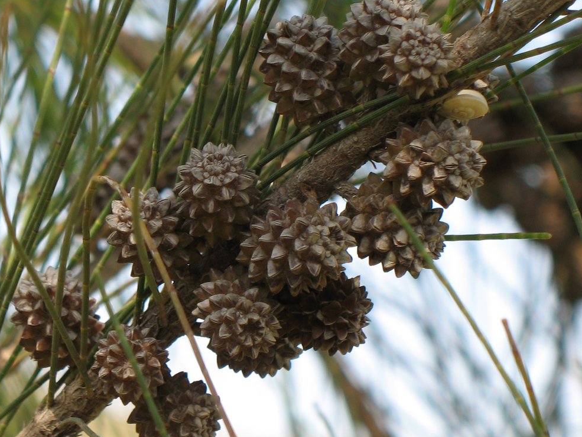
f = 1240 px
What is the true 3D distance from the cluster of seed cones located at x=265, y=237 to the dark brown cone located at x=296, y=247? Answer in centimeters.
0.5 centimeters
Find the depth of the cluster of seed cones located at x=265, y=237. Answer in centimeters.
16.7 centimeters
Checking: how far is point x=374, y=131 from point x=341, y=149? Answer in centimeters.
0.6 centimeters
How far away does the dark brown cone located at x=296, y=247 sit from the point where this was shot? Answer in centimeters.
16.4 centimeters
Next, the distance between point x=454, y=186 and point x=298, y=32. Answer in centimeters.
3.1 centimeters
